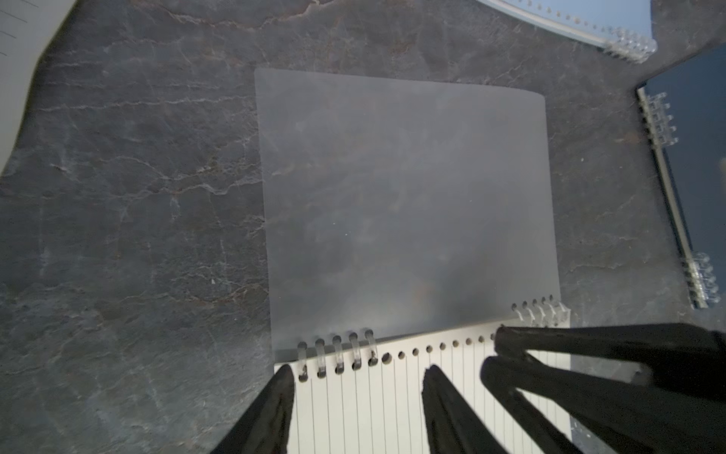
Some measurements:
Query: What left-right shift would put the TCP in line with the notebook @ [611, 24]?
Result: Right 20.9 cm.
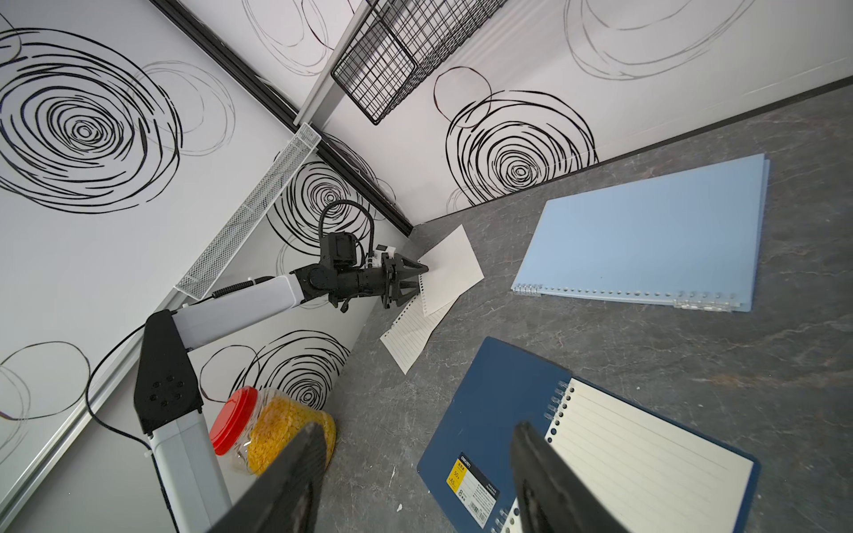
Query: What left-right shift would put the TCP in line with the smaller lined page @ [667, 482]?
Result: Right 20.9 cm.
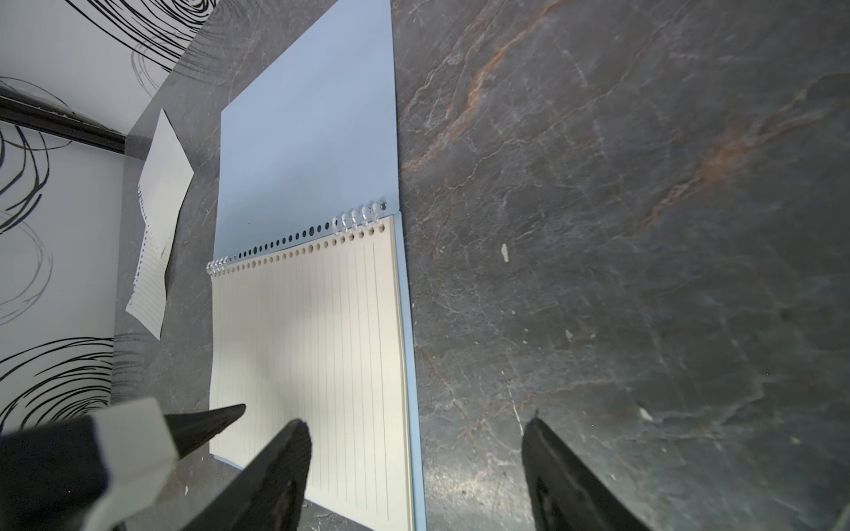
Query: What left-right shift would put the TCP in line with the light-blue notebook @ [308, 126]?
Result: Left 9.5 cm.
